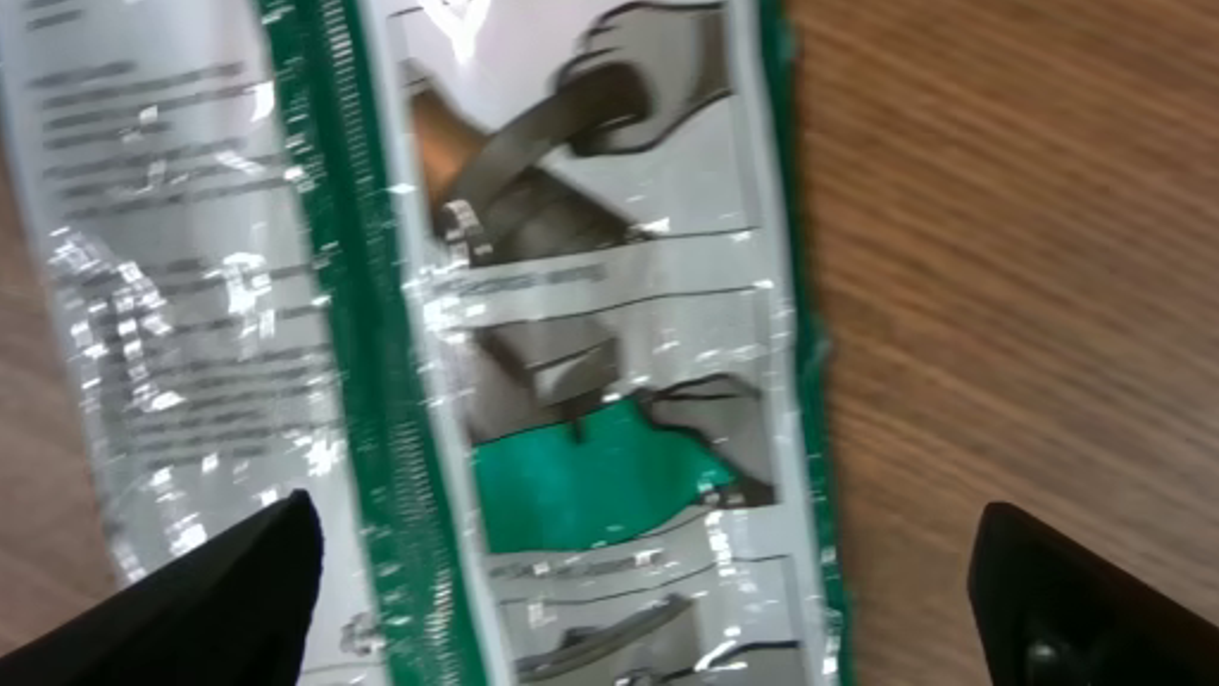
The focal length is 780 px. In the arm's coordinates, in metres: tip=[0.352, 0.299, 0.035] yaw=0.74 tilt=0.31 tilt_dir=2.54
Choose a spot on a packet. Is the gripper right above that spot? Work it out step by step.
Packet: pixel (391, 58)
Where the gripper would land: (662, 421)
Gap right in the image ≈ -0.047 m
Gap up in the image ≈ 0.063 m
Image right, in the arm's axes = (cos(yaw), sin(yaw)) = (cos(0.74), sin(0.74)) = (0.738, 0.674)
Image up, in the arm's axes = (-sin(yaw), cos(yaw)) = (-0.674, 0.738)
Move = gap right × image right + gap up × image up = -0.047 × (0.738, 0.674) + 0.063 × (-0.674, 0.738) = (-0.077, 0.015) m
Target = tip + move = (0.352, 0.299) + (-0.077, 0.015) = (0.275, 0.314) m
Length of the move = √((-0.077)² + 0.015²) = 0.078 m
Lined up (within 0.02 m)? 0.078 ≥ 0.02, so no
